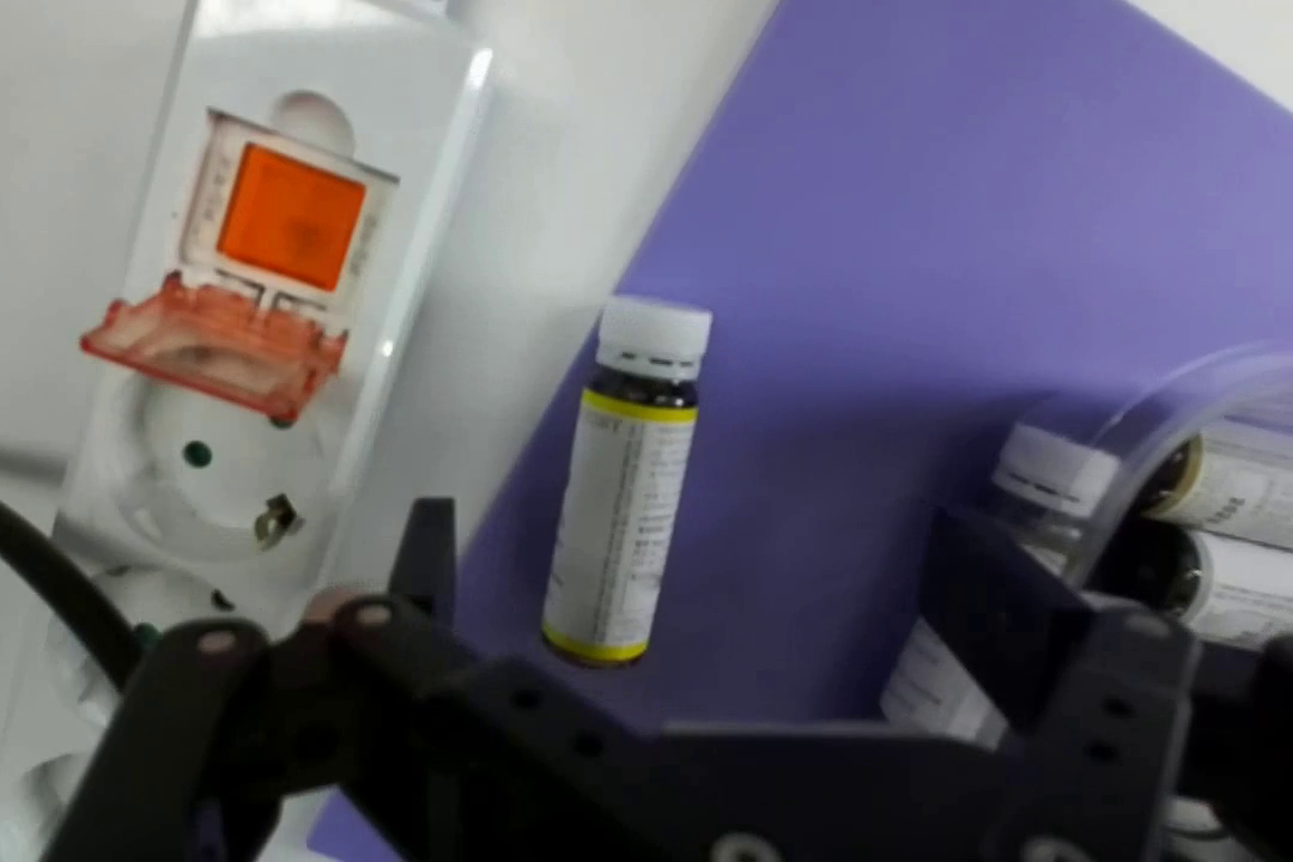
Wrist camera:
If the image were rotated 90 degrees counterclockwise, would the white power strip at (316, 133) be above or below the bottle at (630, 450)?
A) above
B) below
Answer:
B
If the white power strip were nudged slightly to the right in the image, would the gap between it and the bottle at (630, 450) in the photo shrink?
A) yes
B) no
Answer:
A
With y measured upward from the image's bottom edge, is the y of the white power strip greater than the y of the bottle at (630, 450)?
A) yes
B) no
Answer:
A
